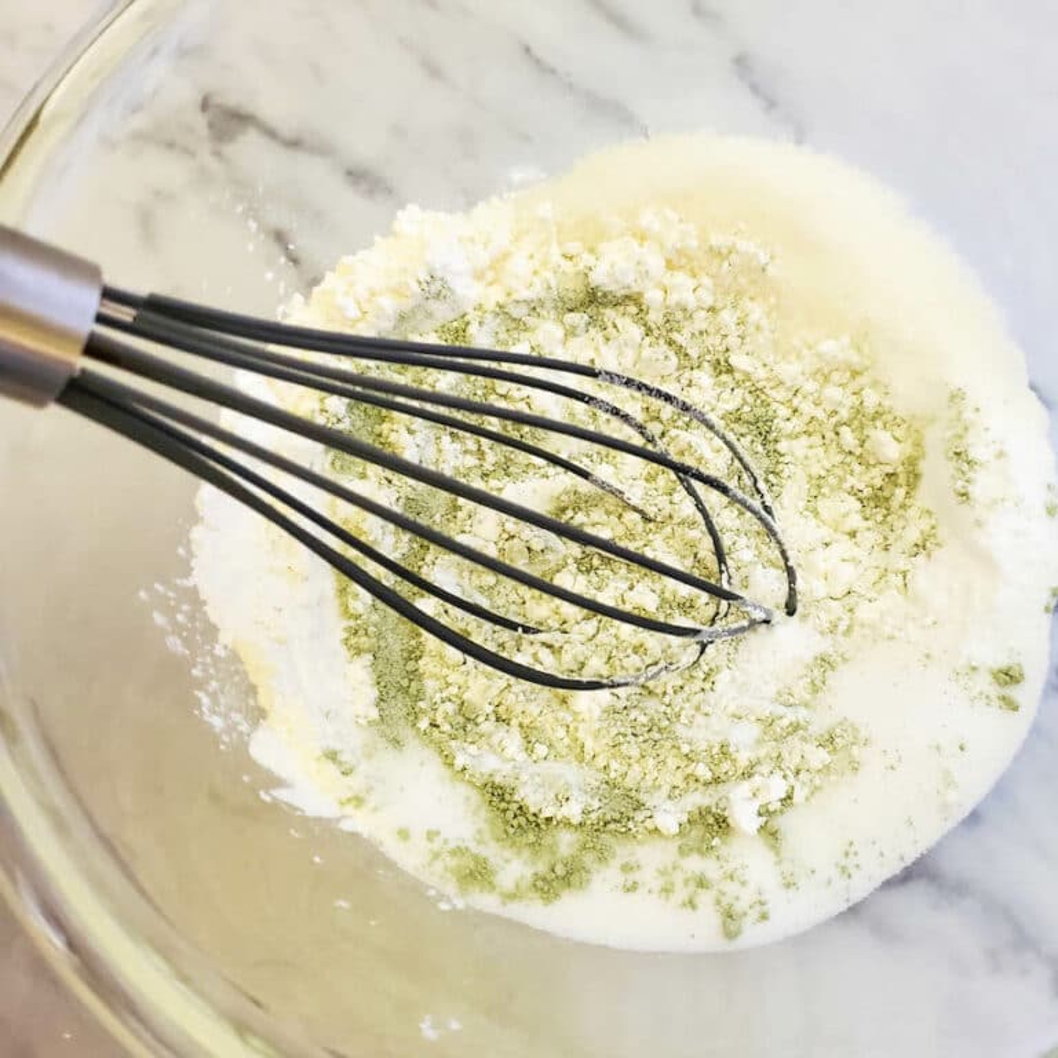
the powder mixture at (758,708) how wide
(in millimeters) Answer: 136 millimeters
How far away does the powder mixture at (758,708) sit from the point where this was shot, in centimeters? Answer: Maybe 27.1 centimeters.
